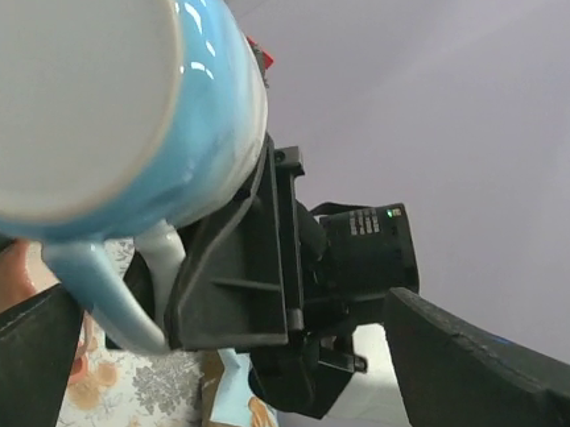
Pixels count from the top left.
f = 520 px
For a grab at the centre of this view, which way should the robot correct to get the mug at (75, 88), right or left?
left
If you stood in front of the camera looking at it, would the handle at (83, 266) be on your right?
yes
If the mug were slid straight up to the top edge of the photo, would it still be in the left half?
yes
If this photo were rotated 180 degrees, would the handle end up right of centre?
yes
